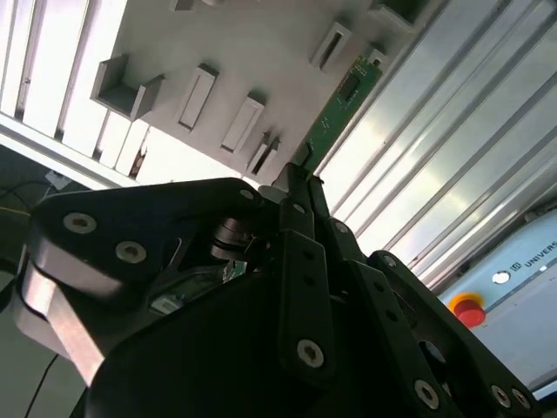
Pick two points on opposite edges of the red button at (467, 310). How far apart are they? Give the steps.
Actual size ≈ 3.0 cm
Edges: (459, 302), (480, 323)
Size in the image = √((480 − 459)² + (323 − 302)²) = 30 px
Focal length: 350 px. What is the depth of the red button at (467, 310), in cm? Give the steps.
Distance from the camera = focal length × actual size / size in the image = 350 × 3.0 / 30 = 35.0 cm
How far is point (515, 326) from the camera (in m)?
0.398
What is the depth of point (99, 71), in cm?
26.5
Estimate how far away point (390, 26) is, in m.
0.269
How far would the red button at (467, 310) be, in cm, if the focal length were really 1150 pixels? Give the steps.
Distance from the camera = focal length × actual size / size in the image = 1150 × 3.0 / 30 = 115.0 cm
